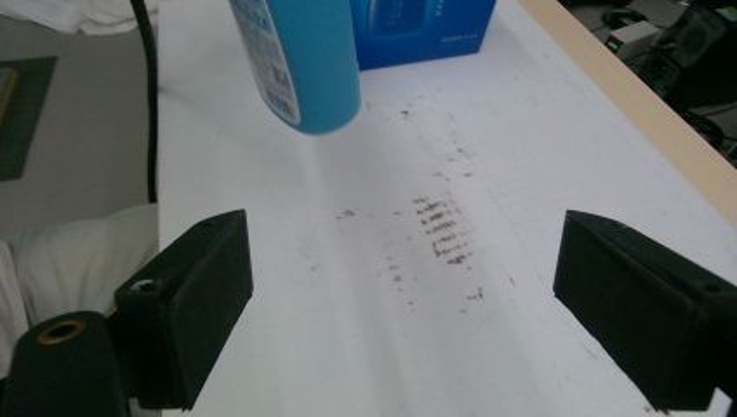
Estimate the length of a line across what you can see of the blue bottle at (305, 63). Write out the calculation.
Real size: about 4.5 cm
Endpoints: (255, 69), (355, 58)
Size in the image = sqrt((355 - 255)^2 + (69 - 58)^2) = 101 px
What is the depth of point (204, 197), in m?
0.35
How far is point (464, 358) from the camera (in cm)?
27.7
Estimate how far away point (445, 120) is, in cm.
41.2
